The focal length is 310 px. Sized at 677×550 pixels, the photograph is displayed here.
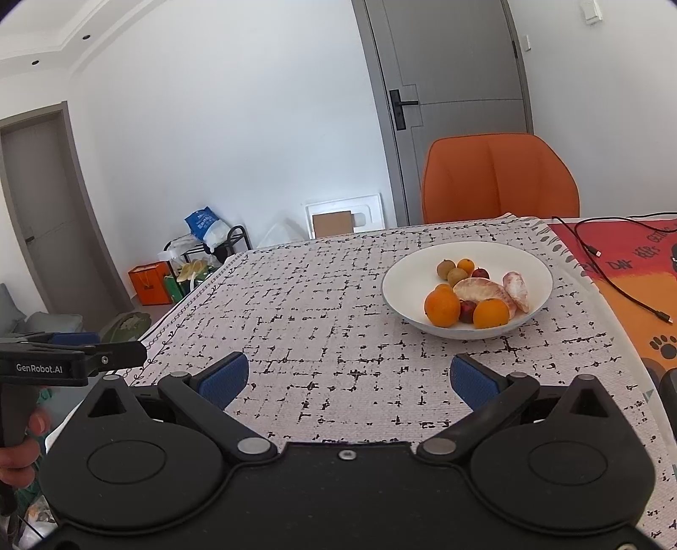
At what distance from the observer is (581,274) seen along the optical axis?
33.6 centimetres

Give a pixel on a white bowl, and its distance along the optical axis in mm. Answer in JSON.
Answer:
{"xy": [402, 283], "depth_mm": 399}

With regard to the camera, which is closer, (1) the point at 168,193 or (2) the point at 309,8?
(2) the point at 309,8

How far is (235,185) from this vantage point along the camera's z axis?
1.94 meters

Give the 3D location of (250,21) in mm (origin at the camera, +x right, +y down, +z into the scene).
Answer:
(-593, -1579, 1382)

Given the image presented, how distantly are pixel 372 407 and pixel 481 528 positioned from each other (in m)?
0.24

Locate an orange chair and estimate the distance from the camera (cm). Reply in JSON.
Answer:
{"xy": [499, 181], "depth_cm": 80.9}

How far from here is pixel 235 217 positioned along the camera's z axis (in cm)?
204.8

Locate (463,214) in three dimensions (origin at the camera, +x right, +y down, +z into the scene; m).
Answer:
(0.310, -0.175, 0.800)

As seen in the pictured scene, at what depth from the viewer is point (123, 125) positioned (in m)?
1.79

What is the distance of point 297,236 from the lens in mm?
1928

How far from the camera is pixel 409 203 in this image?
179.4 cm

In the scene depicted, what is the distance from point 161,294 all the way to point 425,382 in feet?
8.47

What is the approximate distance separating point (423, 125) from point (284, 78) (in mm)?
858

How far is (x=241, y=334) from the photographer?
41.0cm

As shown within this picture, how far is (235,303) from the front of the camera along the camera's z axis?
1.595ft

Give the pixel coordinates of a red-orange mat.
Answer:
[626,271]

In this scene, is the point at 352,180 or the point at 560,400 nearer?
the point at 560,400

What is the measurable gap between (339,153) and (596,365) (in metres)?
1.74

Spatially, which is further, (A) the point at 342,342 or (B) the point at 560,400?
(A) the point at 342,342
